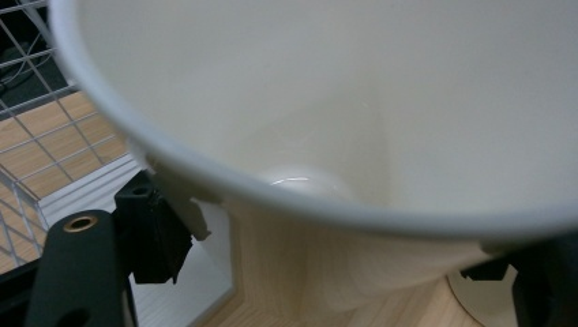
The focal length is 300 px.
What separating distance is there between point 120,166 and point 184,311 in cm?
13.3

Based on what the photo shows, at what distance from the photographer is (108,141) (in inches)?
10.83

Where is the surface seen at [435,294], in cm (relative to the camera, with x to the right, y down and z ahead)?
(9.9, 8.9, 19.8)

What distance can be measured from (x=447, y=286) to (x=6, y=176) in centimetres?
32.1

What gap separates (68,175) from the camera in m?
0.242

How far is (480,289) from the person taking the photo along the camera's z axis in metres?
0.198

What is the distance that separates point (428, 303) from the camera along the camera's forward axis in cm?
19.5

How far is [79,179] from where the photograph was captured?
0.234m

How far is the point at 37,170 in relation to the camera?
8.99 inches

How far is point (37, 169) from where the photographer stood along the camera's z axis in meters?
0.253

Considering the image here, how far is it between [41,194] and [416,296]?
11.59 inches

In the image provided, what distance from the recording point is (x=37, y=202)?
0.745 feet

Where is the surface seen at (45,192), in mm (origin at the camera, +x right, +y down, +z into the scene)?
(-197, 23, 237)

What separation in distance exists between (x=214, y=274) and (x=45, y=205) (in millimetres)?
146

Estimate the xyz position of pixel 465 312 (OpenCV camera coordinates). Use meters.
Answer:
(0.115, 0.098, 0.192)

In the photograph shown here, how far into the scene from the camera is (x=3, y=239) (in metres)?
0.212
